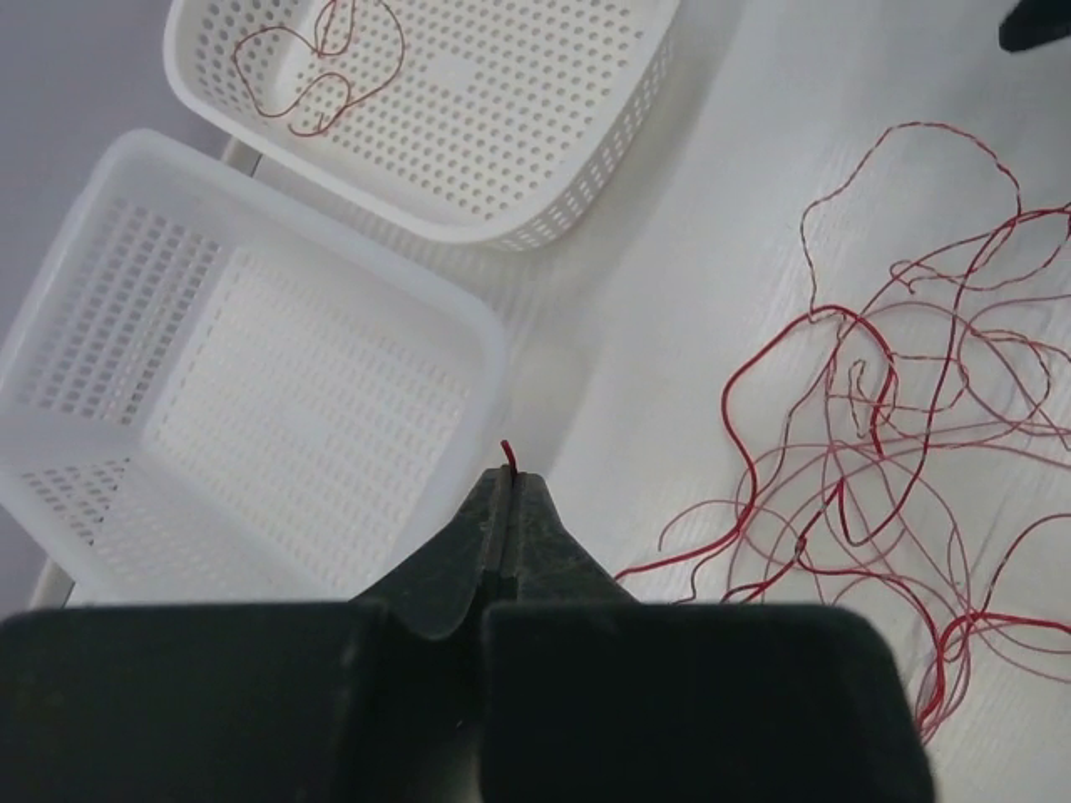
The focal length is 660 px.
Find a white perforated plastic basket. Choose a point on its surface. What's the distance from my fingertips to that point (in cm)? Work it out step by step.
Where the fingertips would meet: pixel (514, 482), depth ~ 14.9 cm
White perforated plastic basket: pixel (519, 101), depth ~ 44.9 cm
Ahead = object depth - fingertip depth = 44.9 - 14.9 = 30.0 cm
Right of the fingertips ~ -0.8 cm
Down from the fingertips ~ -23.0 cm
Straight-line distance = sqrt(ahead**2 + right**2 + down**2) = sqrt(30.0**2 + (-0.8)**2 + (-23.0)**2) = 37.8 cm
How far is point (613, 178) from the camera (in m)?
0.421
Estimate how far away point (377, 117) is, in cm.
48.9
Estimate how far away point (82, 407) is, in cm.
48.7
